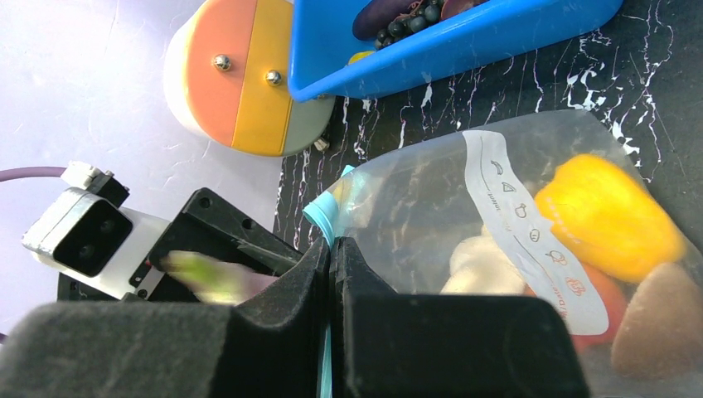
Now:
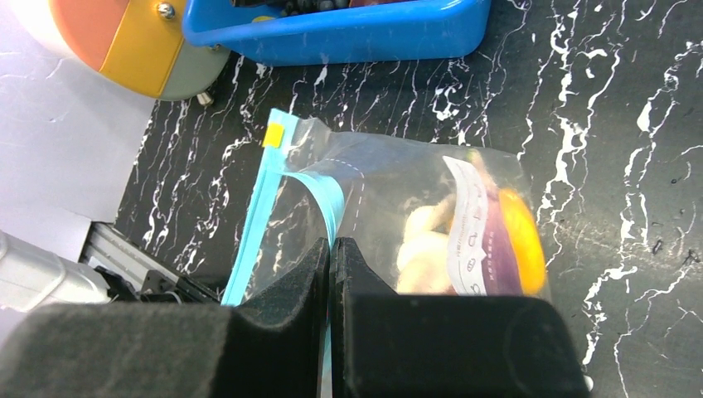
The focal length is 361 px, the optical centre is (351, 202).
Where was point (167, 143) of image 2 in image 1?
[297, 192]
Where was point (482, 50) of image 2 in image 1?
[628, 11]
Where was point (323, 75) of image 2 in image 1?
[429, 95]
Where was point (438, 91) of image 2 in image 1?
[571, 80]
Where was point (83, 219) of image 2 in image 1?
hidden
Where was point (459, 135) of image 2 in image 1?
[613, 129]
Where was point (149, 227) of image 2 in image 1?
hidden
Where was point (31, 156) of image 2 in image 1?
hidden
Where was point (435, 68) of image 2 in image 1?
[562, 53]
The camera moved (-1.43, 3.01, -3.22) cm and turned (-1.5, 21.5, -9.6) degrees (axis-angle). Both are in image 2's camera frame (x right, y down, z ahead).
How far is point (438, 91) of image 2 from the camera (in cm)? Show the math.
In image 1: (571, 80)
Lens distortion: small
Without the rotation = (571, 80) rotated by (1.5, -21.5, 9.6) degrees = (430, 110)
Shift in y = 110 - 91 = 19 px
Pixels from centre = 110 - 202 = -92 px
Depth = (focal length * move down - pixels from centre * move ahead) / shift = (361 * 3.01 - (-92) * (-3.22)) / 19 = (1086.61 - 296.24) / 19 = 790.37 / 19 = 41.6 cm
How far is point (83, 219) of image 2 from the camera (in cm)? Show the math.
In image 1: hidden, so can't triangulate
Depth by eye ~ 69.5 cm
